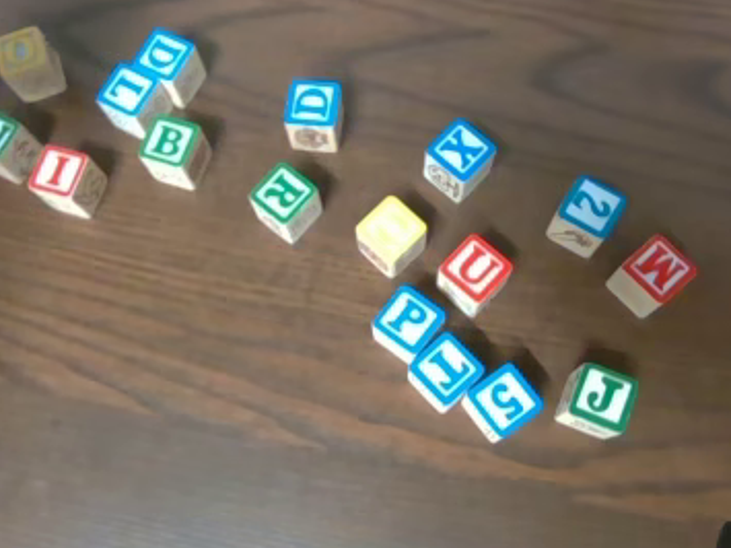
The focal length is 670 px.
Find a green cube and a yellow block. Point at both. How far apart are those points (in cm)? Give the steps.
Green cube: at (598, 398), depth ~ 34.8 cm
Yellow block: at (21, 46), depth ~ 42.0 cm
Difference across the image ~ 40.2 cm
Depth difference = 42.0 - 34.8 = 7.2 cm
Distance = sqrt(difference across the image**2 + depth difference**2) = sqrt(40.2**2 + 7.2**2) = 40.8 cm
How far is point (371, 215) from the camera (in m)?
0.379
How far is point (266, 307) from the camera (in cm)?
40.3
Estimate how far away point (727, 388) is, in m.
0.374
